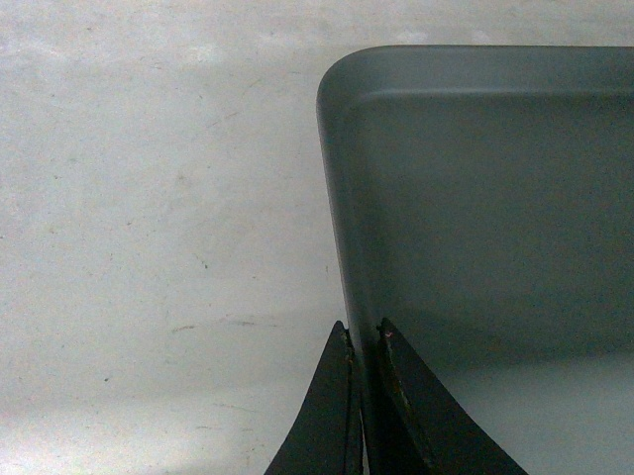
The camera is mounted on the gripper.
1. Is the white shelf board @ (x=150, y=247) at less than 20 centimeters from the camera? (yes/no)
Yes
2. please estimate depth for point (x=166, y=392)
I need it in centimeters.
Roughly 9.8 centimeters.
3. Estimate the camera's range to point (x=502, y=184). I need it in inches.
5.5 inches, roughly.
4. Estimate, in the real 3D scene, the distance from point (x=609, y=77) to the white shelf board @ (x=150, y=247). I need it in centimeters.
Straight line: 20.2 centimeters.
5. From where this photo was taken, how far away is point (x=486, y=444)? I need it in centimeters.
The depth is 6.3 centimeters.
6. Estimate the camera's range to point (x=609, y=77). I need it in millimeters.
175 millimeters from the camera.
